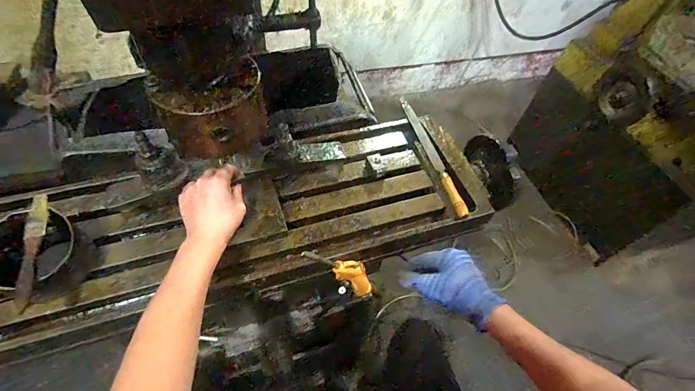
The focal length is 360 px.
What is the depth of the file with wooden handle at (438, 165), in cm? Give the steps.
Endpoints: (405, 100), (464, 217)
Real span ≈ 23.8 cm
Apparent span = √((464 - 405)² + (217 - 100)²) = 131 px
Distance = focal length × real span / apparent span = 360 × 23.8 / 131 = 65.4 cm
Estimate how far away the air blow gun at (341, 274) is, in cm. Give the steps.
Endpoints: (304, 251), (365, 297)
Real span ≈ 11.5 cm
Apparent span = √((365 - 304)² + (297 - 251)²) = 76 px
Distance = focal length × real span / apparent span = 360 × 11.5 / 76 = 54.5 cm
